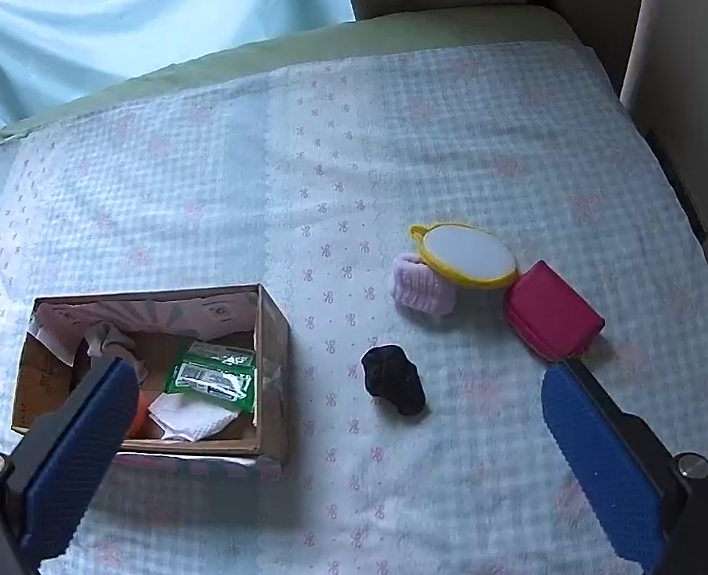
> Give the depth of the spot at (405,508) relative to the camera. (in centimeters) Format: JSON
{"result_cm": 44.3}
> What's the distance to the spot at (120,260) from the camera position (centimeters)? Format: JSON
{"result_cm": 64.3}
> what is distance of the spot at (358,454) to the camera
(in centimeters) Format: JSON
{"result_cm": 47.8}
